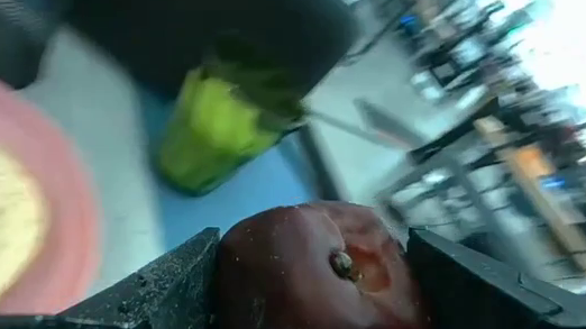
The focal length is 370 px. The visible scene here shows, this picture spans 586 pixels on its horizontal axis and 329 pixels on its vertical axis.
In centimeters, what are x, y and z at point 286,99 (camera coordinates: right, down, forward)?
(-0.6, -5.2, 29.5)

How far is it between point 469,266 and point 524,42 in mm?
3822

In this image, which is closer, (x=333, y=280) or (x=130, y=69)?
(x=333, y=280)

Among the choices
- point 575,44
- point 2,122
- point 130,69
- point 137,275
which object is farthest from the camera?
point 575,44

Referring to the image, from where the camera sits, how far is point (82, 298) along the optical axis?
175 mm

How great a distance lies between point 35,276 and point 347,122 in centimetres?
295.5

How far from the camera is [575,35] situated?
2.979m

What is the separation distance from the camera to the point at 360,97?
370.5cm

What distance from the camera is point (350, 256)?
92 millimetres

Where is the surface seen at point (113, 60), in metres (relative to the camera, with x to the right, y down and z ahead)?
(-0.166, -0.097, 0.330)

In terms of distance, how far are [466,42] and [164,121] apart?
373.6 centimetres

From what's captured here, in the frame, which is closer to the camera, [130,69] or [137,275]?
[137,275]

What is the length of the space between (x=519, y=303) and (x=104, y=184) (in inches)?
10.08

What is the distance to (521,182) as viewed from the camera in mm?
1727

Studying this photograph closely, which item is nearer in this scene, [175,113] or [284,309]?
[284,309]

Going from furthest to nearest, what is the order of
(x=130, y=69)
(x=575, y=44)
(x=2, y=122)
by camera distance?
1. (x=575, y=44)
2. (x=130, y=69)
3. (x=2, y=122)

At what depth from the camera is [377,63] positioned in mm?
4270

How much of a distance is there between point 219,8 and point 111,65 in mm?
121

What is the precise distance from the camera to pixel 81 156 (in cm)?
25.0

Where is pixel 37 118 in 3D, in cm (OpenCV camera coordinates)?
(-15.4, -2.8, 21.0)

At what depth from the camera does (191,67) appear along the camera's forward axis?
322 millimetres

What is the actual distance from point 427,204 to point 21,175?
7.676 ft

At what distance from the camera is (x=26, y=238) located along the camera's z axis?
17.4 cm
